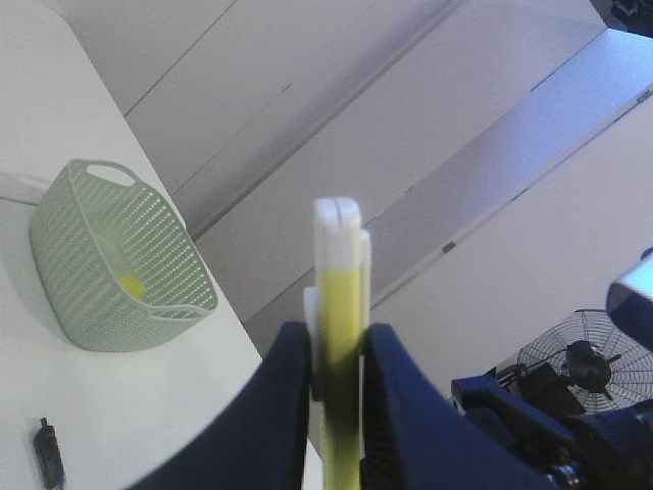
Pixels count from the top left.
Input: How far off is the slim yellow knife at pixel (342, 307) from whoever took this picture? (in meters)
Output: 0.102
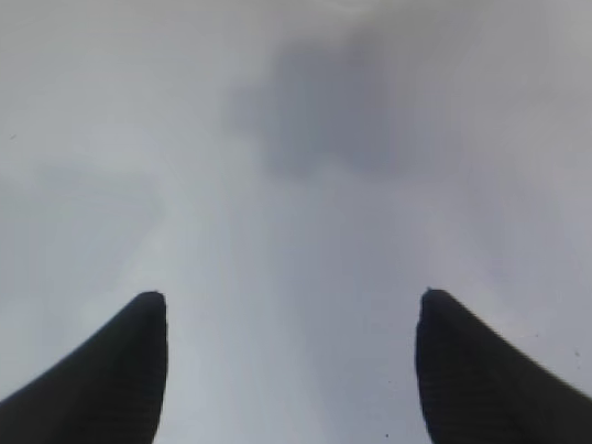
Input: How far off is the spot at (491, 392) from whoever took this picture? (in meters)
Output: 0.085
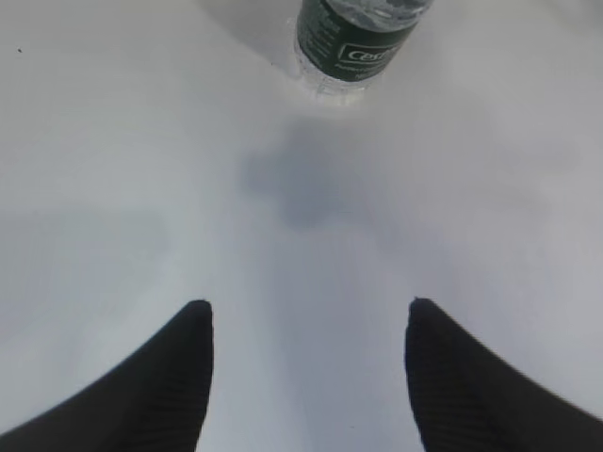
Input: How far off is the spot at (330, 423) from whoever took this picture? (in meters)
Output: 0.240
